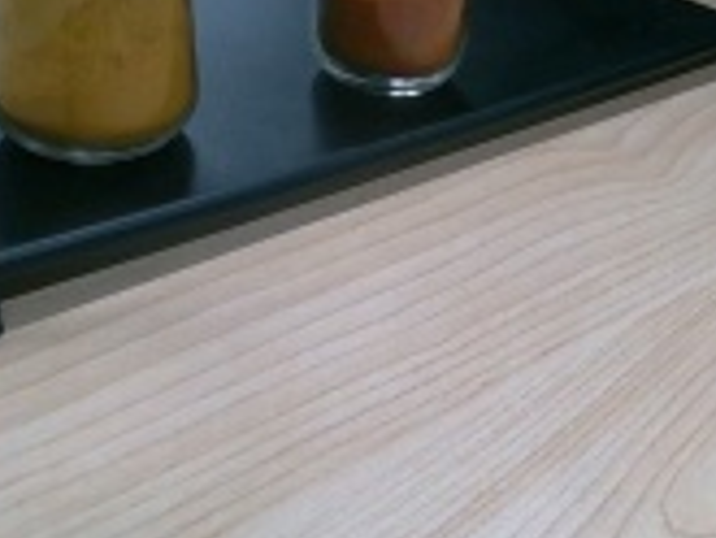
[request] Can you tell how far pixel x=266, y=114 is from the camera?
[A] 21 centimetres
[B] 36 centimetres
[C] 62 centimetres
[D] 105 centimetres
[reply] B
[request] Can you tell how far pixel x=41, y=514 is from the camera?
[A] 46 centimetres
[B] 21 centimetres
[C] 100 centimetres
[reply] B
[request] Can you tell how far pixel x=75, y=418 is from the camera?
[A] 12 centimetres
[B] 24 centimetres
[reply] B
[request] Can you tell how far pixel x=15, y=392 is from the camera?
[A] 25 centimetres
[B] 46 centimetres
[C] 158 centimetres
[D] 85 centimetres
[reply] A
